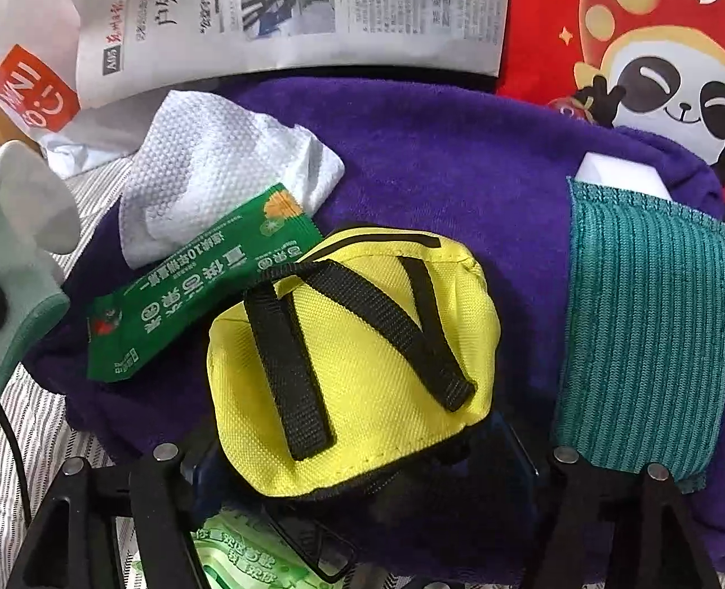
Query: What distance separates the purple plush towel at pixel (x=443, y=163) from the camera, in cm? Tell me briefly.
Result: The range from the camera to the purple plush towel at pixel (x=443, y=163) is 17.6cm.
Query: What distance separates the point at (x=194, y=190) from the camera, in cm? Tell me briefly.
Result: The range from the camera to the point at (x=194, y=190) is 15.8cm.
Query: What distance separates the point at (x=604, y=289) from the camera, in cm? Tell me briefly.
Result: The range from the camera to the point at (x=604, y=289) is 9.0cm.
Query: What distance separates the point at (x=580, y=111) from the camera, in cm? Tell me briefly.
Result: The range from the camera to the point at (x=580, y=111) is 15.0cm.
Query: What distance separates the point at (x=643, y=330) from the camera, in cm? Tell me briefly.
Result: The range from the camera to the point at (x=643, y=330) is 8.5cm.
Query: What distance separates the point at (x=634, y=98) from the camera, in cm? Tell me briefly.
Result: The range from the camera to the point at (x=634, y=98) is 12.4cm.
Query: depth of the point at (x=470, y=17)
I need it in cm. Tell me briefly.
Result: The estimated depth of the point at (x=470, y=17) from the camera is 13.3cm.
